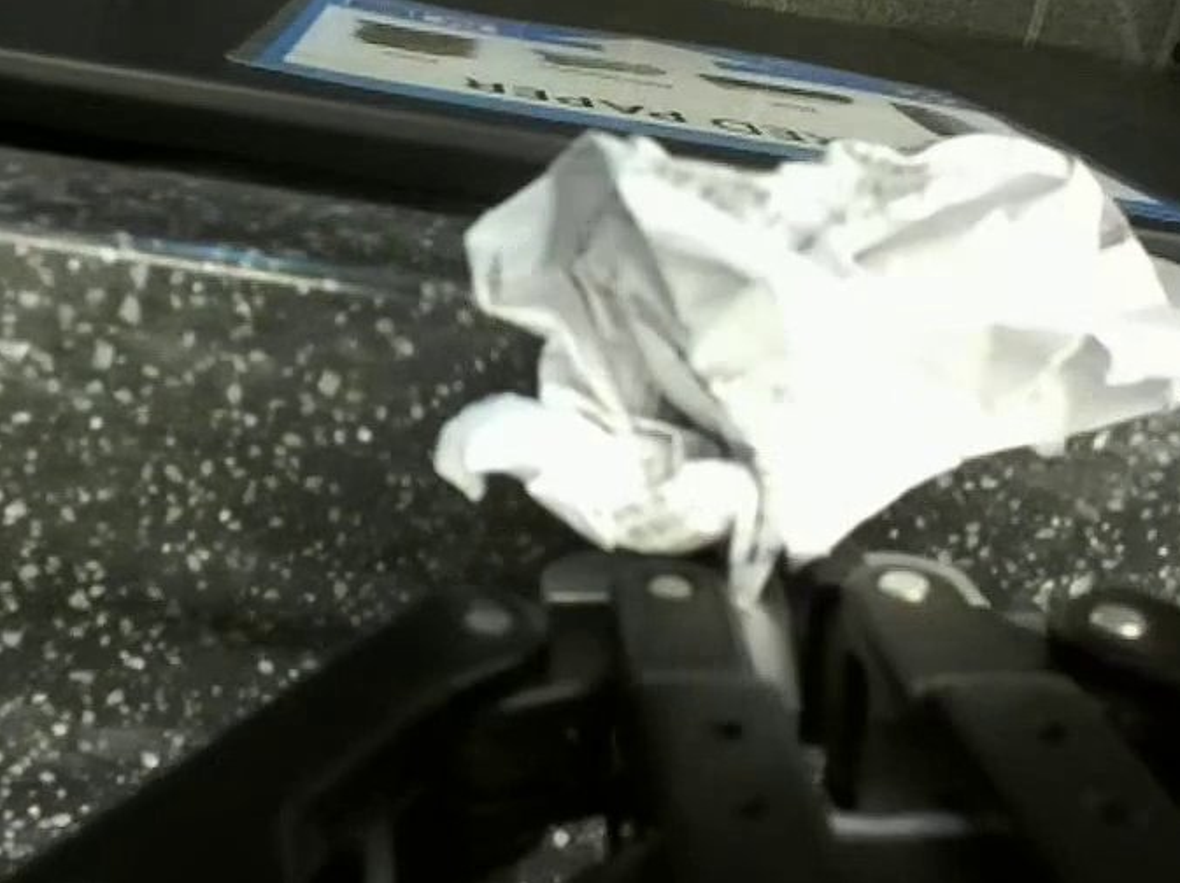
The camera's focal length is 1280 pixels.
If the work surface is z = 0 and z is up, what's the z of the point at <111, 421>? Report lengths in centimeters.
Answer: 0.0 cm
